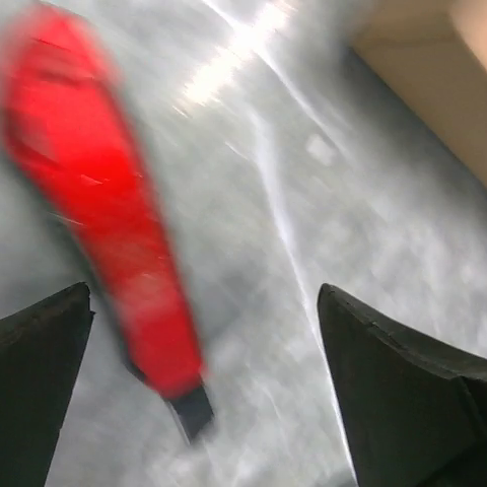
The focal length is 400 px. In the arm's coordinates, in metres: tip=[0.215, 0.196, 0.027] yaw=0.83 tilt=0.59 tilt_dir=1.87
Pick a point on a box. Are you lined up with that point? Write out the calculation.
Box: pixel (456, 58)
Where the gripper would land: (188, 268)
Offset right in the picture ≈ 0.074 m
Offset up in the picture ≈ 0.080 m
Picture right, in the arm's axes = (cos(yaw), sin(yaw)) = (cos(0.83), sin(0.83)) = (0.675, 0.738)
Picture up, in the arm's axes = (-sin(yaw), cos(yaw)) = (-0.738, 0.675)
Move = offset right × picture right + offset up × picture up = 0.074 × (0.675, 0.738) + 0.080 × (-0.738, 0.675) = (-0.009, 0.109) m
Goal = tip + move = (0.215, 0.196) + (-0.009, 0.109) = (0.206, 0.305) m
Distance to move = √((-0.009)² + 0.109²) = 0.109 m
Lined up (within 0.02 m)? 0.109 ≥ 0.02, so no
